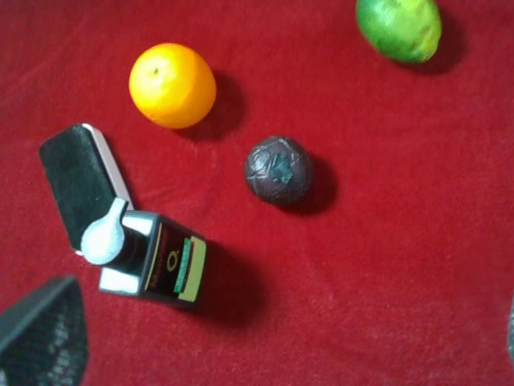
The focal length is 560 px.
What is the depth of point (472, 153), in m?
0.466
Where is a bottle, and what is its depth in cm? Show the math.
Location: (151, 258)
Edge pixels: (132, 296), (152, 213)
Span in pixels = √((152 − 132)² + (296 − 213)²) = 85 px
True span ≈ 6.0 cm
Depth = focal length × true span / span in pixels = 560 × 6.0 / 85 = 39.5 cm
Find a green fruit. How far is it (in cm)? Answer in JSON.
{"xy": [398, 16], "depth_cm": 46.1}
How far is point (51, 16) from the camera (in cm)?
63.8
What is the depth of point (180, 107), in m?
0.496
